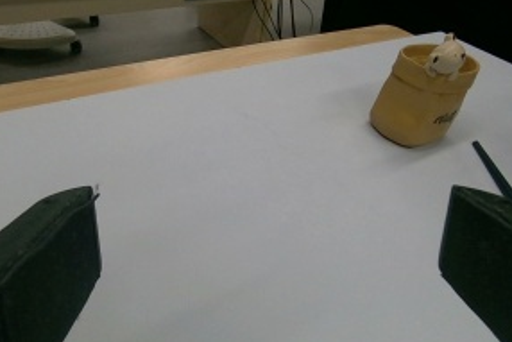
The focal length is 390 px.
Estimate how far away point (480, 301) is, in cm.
8.5
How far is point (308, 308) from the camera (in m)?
0.236
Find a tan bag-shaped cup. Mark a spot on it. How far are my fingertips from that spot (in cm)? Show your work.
Where the fingertips would meet: pixel (262, 206), depth ≈ 11.4 cm
Tan bag-shaped cup: pixel (423, 94), depth ≈ 34.4 cm
Ahead = object depth − fingertip depth = 34.4 − 11.4 = 23.0 cm
Right of the fingertips ≈ 16.2 cm
Down from the fingertips ≈ -8.5 cm
Straight-line distance = √(ahead² + right² + down²) = √(23.0² + 16.2² + (-8.5)²) = 29.4 cm
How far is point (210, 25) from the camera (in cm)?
207.8
